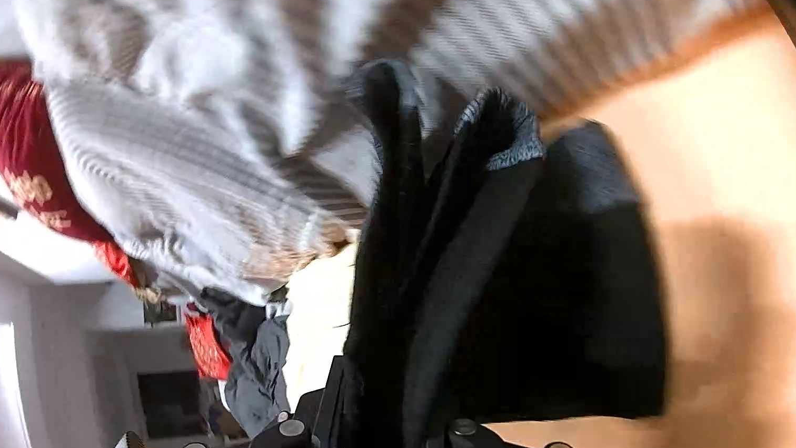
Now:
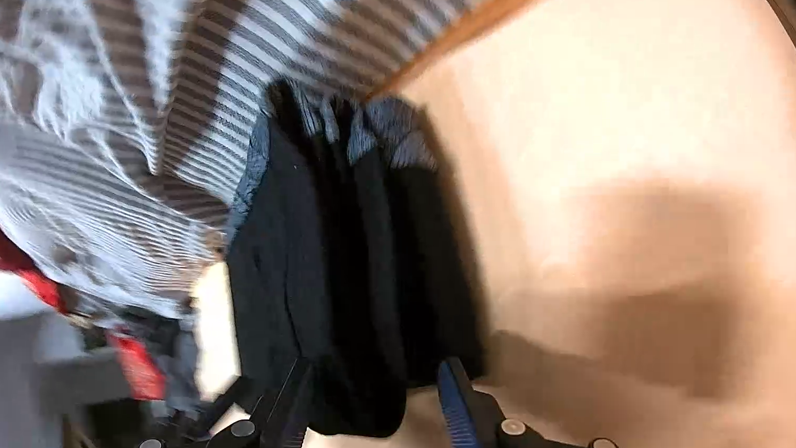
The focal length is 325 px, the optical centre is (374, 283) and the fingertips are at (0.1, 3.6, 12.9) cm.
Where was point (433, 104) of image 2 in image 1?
[626, 136]
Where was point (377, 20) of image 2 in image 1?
[597, 41]
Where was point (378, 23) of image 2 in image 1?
[597, 45]
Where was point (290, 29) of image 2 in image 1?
[514, 26]
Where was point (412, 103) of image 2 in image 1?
[610, 132]
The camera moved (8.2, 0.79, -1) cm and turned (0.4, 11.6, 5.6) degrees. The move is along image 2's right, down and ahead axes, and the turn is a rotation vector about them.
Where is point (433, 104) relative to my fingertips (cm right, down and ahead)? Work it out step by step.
In image 1: (626, 136)
Lens distortion: too large to triangulate
Depth ≈ 15.1 cm
Right of the camera ≈ 3.1 cm
Down from the camera ≈ -9.4 cm
From the fingertips = (right, down, depth) - fingertips = (3.1, -9.4, 15.1) - (0.1, 3.6, 12.9) = (3.0, -13.0, 2.2) cm
Between the fingers? no
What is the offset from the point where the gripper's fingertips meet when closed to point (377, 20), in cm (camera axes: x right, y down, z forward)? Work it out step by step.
In image 1: (597, 41)
Lens distortion: too large to triangulate
Depth ≈ 13.9 cm
Right of the camera ≈ 0.1 cm
Down from the camera ≈ -14.8 cm
From the fingertips = (right, down, depth) - fingertips = (0.1, -14.8, 13.9) - (0.1, 3.6, 12.9) = (0.0, -18.4, 1.0) cm
Between the fingers? no
